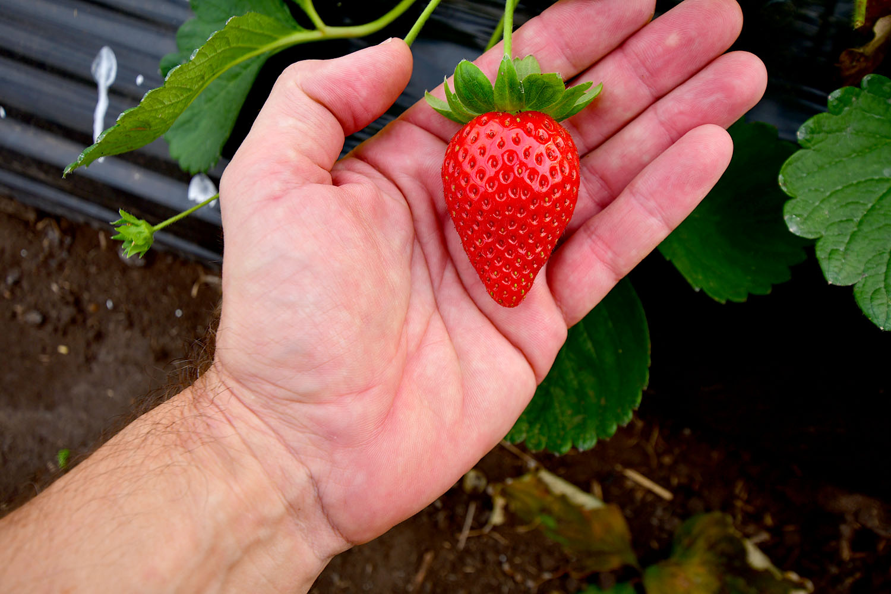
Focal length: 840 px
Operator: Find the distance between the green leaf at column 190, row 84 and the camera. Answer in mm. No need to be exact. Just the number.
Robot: 252
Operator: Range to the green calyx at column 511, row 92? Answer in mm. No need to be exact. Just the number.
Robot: 245
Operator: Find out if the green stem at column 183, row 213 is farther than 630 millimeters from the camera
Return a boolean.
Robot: false
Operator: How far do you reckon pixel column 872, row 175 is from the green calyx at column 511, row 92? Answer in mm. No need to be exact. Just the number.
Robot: 117
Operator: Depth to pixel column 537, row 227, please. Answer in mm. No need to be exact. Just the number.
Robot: 254
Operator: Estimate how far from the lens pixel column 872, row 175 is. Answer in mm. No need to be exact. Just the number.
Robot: 262
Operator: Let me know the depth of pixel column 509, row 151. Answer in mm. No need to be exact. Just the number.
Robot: 244
